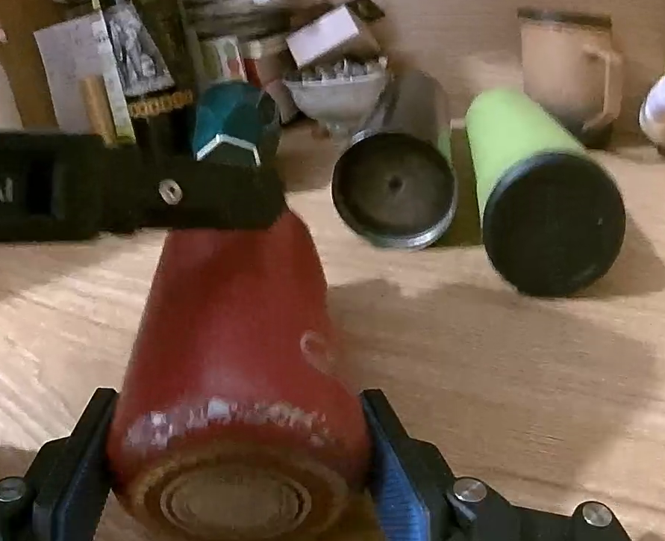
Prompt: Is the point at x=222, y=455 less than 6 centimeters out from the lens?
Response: no

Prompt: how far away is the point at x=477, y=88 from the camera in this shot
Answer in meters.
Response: Roughly 0.448 meters from the viewpoint.

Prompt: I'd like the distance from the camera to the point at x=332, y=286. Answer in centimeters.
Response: Close to 21.7 centimeters.

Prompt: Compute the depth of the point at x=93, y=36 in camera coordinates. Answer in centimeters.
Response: Roughly 39.9 centimeters from the viewpoint.

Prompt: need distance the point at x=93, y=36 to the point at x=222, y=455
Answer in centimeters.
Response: Around 48.5 centimeters.

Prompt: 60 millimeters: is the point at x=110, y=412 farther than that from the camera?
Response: yes

